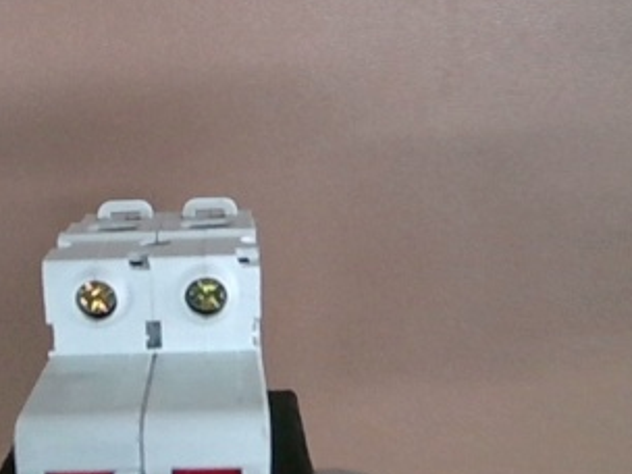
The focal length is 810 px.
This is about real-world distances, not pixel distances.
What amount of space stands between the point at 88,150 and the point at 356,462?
0.139 m

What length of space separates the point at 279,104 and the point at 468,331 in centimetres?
9.7

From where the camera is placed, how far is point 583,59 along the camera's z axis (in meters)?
0.259

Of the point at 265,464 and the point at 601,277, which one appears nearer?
the point at 265,464

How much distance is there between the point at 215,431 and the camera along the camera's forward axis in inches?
4.79

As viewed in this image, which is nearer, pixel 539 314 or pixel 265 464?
pixel 265 464

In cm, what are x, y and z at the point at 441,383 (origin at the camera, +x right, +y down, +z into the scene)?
(4.1, 4.8, 28.1)

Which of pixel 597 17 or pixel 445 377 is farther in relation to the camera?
pixel 445 377

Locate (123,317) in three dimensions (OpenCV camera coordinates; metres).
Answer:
(-0.033, 0.014, 0.138)

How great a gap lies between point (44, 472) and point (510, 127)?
0.189m

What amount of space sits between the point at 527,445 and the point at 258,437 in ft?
0.616

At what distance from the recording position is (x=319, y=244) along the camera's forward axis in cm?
26.7

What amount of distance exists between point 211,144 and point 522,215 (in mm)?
103

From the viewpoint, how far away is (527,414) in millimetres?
286

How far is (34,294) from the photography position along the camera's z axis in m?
0.264

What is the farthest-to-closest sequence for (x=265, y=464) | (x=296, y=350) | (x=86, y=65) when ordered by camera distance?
(x=296, y=350)
(x=86, y=65)
(x=265, y=464)

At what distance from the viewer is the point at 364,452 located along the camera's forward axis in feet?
0.937

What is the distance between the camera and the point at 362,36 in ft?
0.828

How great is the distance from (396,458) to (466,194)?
0.093m

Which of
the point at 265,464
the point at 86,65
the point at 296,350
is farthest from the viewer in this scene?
the point at 296,350

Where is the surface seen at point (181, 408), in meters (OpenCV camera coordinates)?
(-0.020, 0.026, 0.123)

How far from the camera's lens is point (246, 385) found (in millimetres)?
131

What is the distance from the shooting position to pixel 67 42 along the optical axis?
0.805ft
